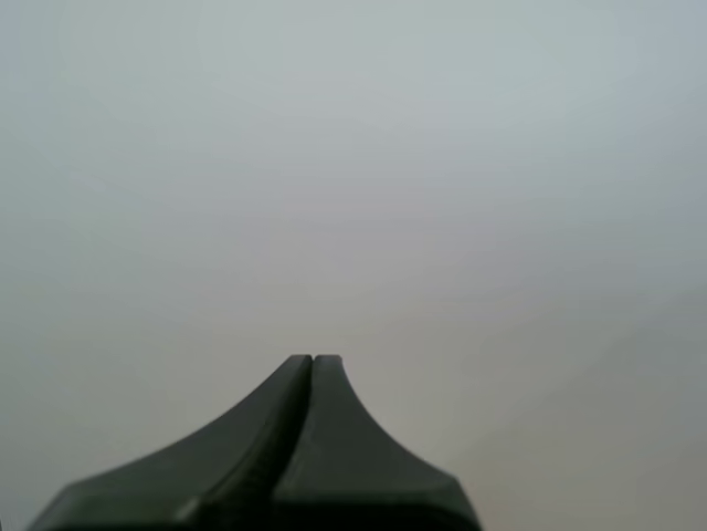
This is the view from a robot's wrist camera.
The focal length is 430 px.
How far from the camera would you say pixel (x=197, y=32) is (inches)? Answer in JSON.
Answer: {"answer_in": 17.4}
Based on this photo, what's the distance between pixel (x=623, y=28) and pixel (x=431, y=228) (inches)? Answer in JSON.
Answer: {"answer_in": 11.1}
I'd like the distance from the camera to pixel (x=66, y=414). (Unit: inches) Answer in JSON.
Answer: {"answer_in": 19.9}
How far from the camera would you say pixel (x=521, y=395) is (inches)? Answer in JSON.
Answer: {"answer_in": 18.5}
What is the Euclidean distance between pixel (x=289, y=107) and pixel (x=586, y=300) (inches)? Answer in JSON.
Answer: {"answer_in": 14.7}
